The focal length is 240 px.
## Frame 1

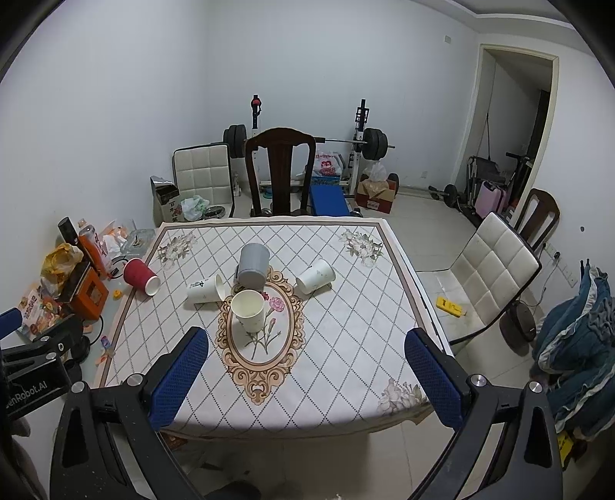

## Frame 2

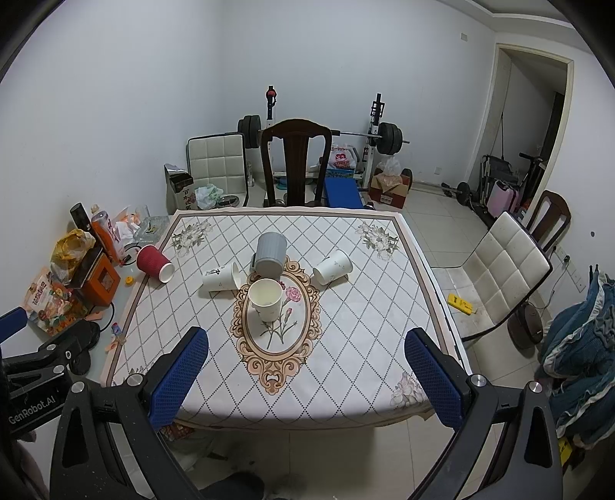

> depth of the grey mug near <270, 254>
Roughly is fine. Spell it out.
sixty-one centimetres
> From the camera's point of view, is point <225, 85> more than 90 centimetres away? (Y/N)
Y
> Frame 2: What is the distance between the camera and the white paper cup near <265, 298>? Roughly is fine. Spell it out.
fifty-two centimetres
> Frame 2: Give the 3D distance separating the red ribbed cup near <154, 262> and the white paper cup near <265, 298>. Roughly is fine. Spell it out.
thirty-six centimetres
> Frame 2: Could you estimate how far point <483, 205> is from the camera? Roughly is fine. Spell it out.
two hundred thirty-eight centimetres
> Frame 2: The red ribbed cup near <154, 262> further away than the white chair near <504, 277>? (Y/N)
N
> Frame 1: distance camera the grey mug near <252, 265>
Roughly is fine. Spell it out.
sixty-one centimetres
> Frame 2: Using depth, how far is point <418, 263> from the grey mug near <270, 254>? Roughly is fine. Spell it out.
forty-seven centimetres
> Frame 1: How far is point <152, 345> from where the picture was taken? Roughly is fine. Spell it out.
forty-nine centimetres
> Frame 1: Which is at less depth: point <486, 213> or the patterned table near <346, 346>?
the patterned table near <346, 346>
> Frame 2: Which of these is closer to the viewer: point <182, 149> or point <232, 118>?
point <182, 149>
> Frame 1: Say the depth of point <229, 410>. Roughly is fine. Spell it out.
forty-one centimetres
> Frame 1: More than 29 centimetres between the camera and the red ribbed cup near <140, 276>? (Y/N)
Y
